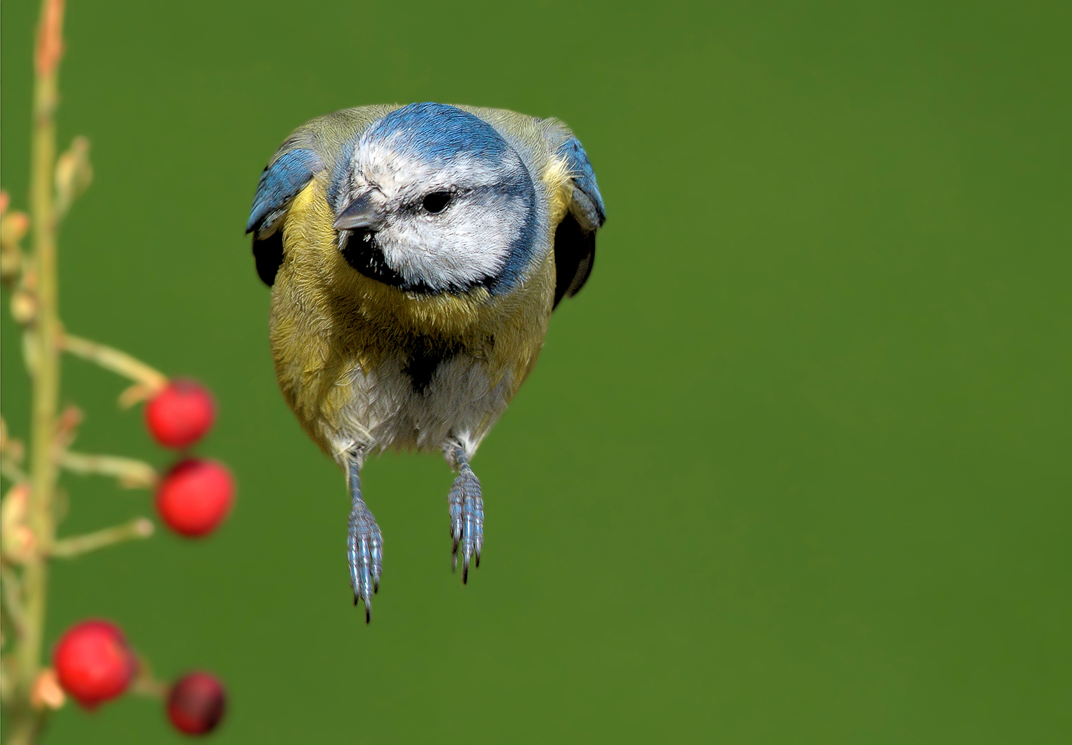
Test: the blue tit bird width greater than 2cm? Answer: Yes
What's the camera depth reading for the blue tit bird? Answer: 20.7cm
